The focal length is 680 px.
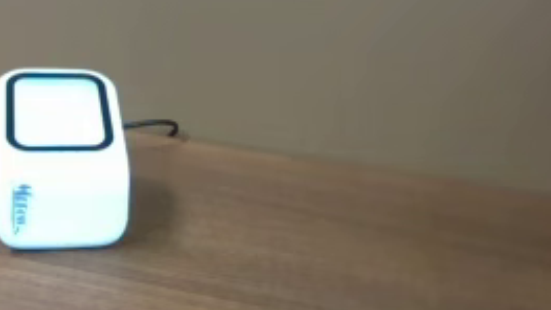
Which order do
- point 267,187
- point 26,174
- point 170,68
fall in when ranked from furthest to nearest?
point 170,68 → point 267,187 → point 26,174

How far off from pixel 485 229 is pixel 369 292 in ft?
0.50

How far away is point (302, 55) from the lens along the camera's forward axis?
0.60 m

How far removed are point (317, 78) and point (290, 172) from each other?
0.09 metres

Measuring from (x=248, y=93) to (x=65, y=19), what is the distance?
7.02 inches

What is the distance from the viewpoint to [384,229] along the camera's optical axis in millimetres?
539

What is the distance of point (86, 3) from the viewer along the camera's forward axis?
591 mm

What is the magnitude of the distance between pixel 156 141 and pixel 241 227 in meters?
0.16

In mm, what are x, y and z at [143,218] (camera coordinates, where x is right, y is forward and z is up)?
(-99, 496, -47)

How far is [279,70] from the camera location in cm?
60.8

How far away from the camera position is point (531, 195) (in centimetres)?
63.0

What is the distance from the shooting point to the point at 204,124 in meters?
0.63

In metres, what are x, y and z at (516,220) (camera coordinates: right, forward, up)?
(0.194, 0.585, -0.054)

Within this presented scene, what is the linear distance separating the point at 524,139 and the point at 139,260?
14.24 inches

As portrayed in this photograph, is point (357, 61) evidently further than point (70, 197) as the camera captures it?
Yes

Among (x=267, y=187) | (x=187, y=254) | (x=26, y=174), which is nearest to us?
(x=26, y=174)

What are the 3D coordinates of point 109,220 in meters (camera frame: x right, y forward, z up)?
(-0.112, 0.449, -0.045)

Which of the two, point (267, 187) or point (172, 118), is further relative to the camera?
point (172, 118)

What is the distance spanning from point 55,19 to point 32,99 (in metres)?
0.16

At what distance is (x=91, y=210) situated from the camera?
0.44 metres

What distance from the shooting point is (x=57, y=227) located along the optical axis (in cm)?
43.6

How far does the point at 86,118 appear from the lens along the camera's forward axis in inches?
18.36

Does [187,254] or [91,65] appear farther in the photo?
[91,65]
